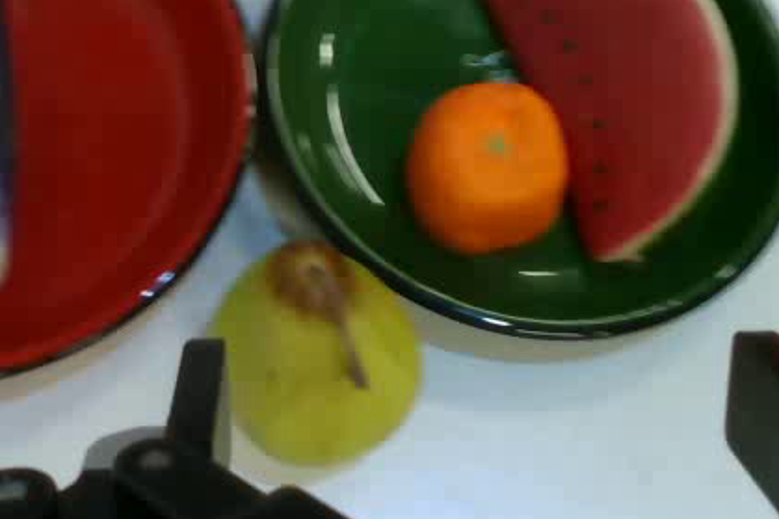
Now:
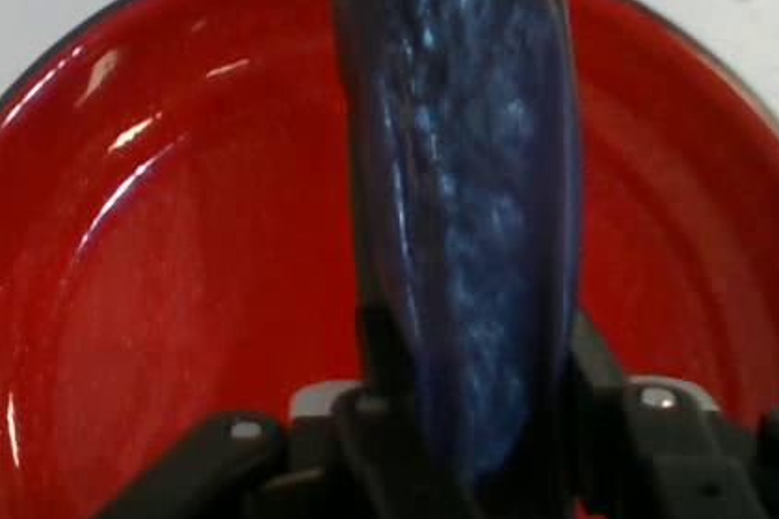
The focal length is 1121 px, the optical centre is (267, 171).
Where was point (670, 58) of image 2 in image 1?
out of view
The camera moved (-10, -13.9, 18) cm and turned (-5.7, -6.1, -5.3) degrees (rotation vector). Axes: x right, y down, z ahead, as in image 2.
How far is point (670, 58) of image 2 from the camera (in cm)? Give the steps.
In image 1: out of view, so can't triangulate
Depth by eye ≈ 29.4 cm
